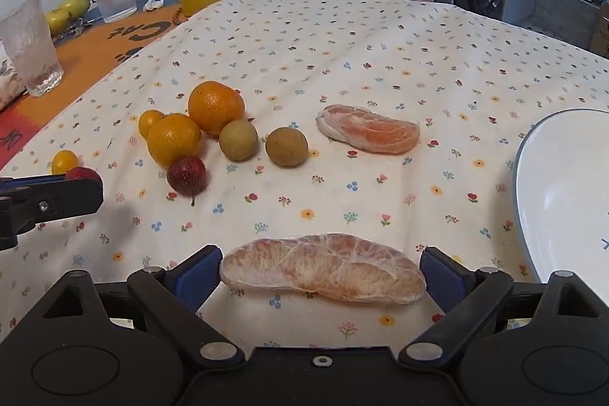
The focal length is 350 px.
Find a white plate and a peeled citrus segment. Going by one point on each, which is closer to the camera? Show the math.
White plate: pixel (595, 195), depth ≈ 18.6 cm
Peeled citrus segment: pixel (326, 270), depth ≈ 12.9 cm
Depths: 12.9 < 18.6
Closer to the camera: peeled citrus segment
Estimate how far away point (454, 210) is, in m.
0.192
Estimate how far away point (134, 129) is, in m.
0.256
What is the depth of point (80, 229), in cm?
19.2
